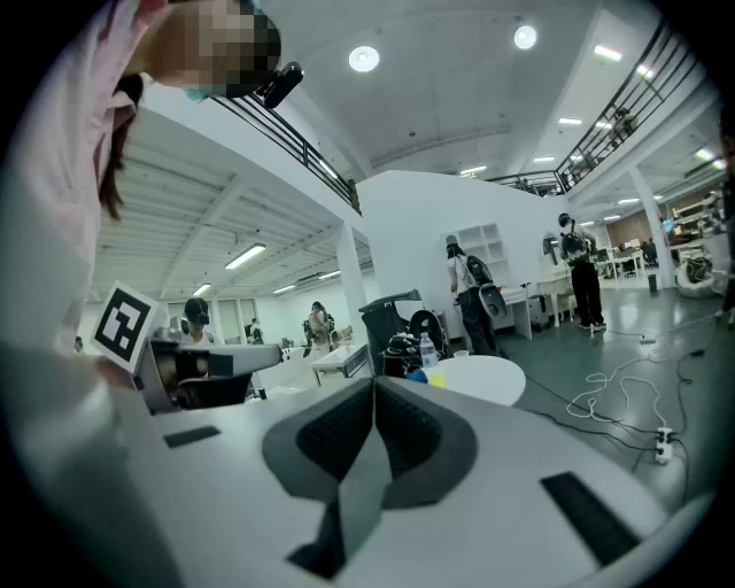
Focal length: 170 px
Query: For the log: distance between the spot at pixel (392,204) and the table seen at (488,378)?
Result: My estimate is 3.25m.
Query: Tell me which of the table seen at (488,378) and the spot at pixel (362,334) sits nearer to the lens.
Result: The table seen at (488,378), I think.
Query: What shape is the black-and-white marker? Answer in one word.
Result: Square
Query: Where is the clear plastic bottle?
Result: The clear plastic bottle is on the white table.
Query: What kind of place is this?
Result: A large indoor workspace
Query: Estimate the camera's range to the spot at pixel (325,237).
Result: Somewhere near 3.07m.
